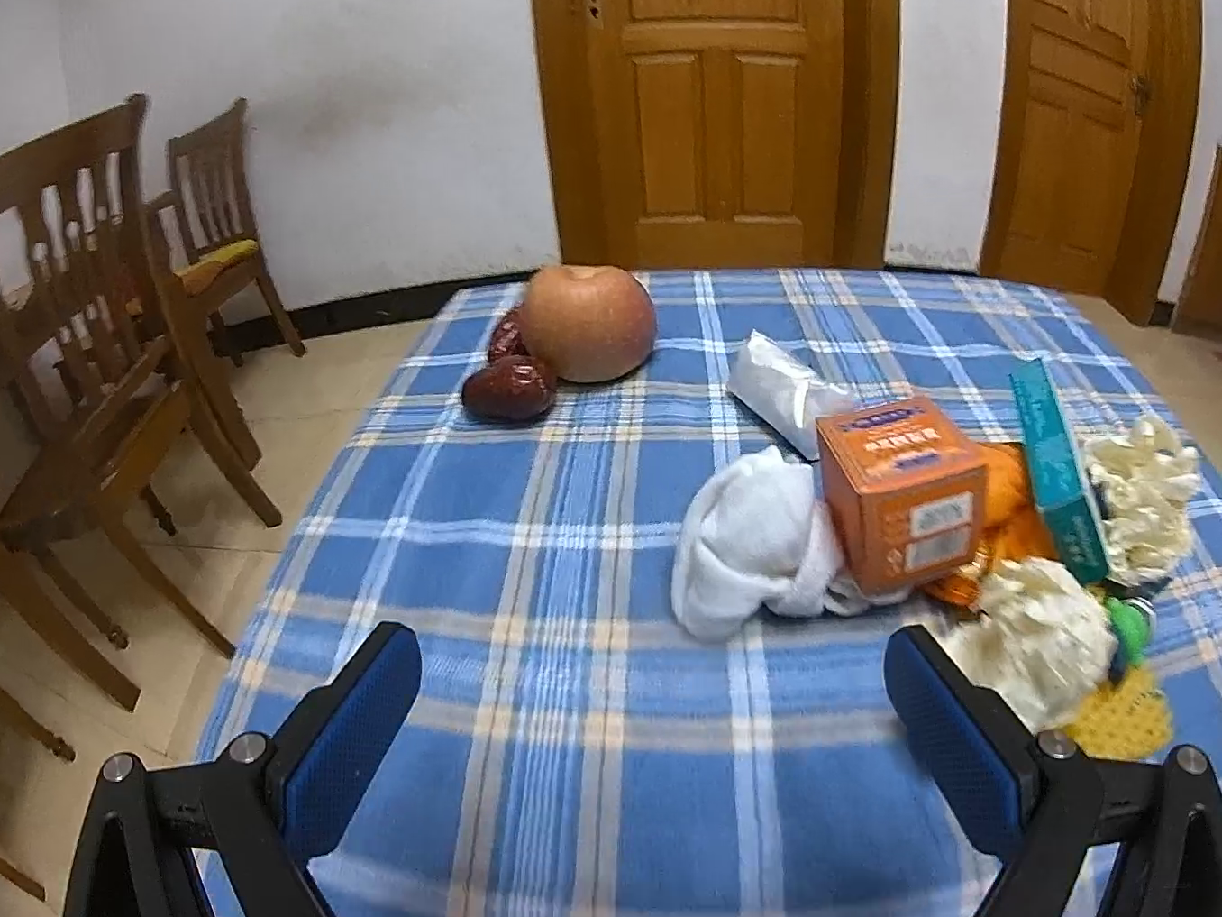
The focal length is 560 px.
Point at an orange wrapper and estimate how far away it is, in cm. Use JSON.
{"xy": [1005, 503], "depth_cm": 17.1}
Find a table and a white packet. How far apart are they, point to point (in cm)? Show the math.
Table: at (502, 557), depth ~ 21.8 cm
White packet: at (776, 387), depth ~ 25.4 cm
Gap in the image plane ~ 14.0 cm
Depth gap = 25.4 - 21.8 = 3.6 cm
Distance = sqrt(gap in the image plane**2 + depth gap**2) = sqrt(14.0**2 + 3.6**2) = 14.5 cm
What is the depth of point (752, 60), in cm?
129.6
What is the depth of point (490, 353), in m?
0.319
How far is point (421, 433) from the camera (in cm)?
28.5
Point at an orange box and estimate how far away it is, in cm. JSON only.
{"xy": [901, 499], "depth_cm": 14.8}
